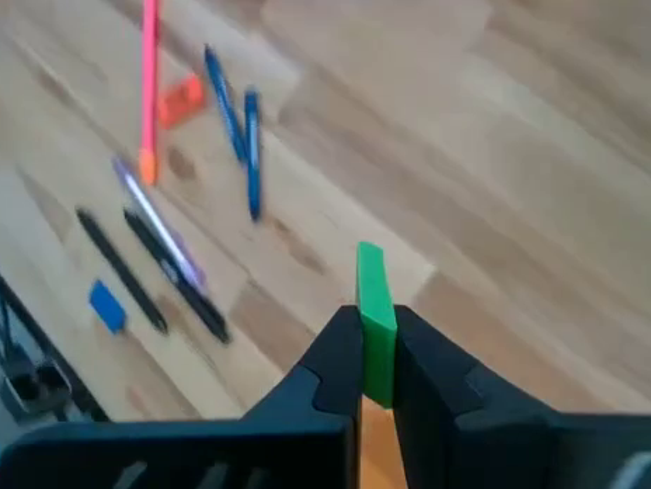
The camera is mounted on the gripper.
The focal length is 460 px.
Depth of the point at [587, 125] from the viewer (inches)? Tell me briefly.
The point at [587, 125] sits about 9 in away.
Is the point at [439, 38] further back in the scene than the point at [232, 263]? Answer yes or no.
No
Find the distance between the point at [522, 180] and the camera. Measure in inches. Tell me briefly.
9 in from the camera.
What's the as-the-crow-flies distance from the point at [232, 263] to the point at [439, 38] (inches)? Tell me briefly.
I get 8 in.
Camera-wise, the point at [456, 402] or the point at [32, 122], which is closer? Tell me briefly.
The point at [456, 402] is in front.
Find the real distance, not the image one, between the point at [32, 122] and the point at [522, 180]. Measure in inches. Tell me briefly.
About 18 in apart.
